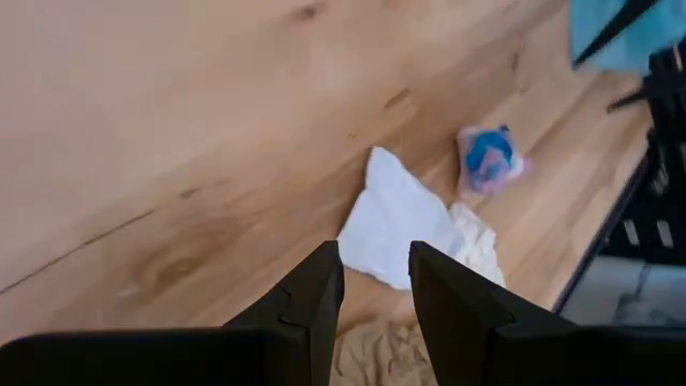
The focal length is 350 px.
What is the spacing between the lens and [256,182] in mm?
176

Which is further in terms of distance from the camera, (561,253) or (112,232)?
(561,253)

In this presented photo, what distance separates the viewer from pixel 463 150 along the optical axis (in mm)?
245

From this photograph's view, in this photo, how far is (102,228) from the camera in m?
0.140

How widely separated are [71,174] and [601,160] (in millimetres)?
482

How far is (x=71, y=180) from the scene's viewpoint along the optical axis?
0.135 metres

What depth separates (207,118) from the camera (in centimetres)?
16.4

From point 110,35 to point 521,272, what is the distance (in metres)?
0.325

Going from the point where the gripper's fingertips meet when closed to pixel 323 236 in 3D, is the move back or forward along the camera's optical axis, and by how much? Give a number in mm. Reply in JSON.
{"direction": "forward", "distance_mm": 86}

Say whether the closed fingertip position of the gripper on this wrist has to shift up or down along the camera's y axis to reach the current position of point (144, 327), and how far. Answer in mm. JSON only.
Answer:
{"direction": "down", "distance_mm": 38}

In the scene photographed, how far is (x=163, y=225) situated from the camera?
0.153 m

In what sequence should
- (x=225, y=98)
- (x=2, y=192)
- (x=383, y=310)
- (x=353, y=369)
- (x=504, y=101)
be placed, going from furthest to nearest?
(x=504, y=101) > (x=383, y=310) > (x=353, y=369) > (x=225, y=98) > (x=2, y=192)

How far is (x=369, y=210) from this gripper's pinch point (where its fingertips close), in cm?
9.5

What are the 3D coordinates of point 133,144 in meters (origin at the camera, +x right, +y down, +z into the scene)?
(-0.091, -0.022, 0.147)

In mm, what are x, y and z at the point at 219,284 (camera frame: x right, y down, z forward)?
(-60, 42, 165)

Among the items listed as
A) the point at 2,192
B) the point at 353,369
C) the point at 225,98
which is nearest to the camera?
the point at 2,192

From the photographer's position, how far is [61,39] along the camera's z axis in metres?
0.135

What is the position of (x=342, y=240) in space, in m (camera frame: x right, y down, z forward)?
(-0.002, 0.025, 0.195)

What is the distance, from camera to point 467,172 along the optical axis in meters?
0.237

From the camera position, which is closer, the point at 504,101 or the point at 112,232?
the point at 112,232

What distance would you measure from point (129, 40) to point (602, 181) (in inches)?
18.28

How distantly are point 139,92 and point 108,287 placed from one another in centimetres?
8.3

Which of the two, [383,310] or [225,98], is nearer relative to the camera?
[225,98]

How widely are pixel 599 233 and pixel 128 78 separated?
45.6cm

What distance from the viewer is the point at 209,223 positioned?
0.535 feet

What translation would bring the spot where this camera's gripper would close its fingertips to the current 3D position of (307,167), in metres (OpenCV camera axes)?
(-0.031, -0.035, 0.082)

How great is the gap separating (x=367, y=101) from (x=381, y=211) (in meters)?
0.069
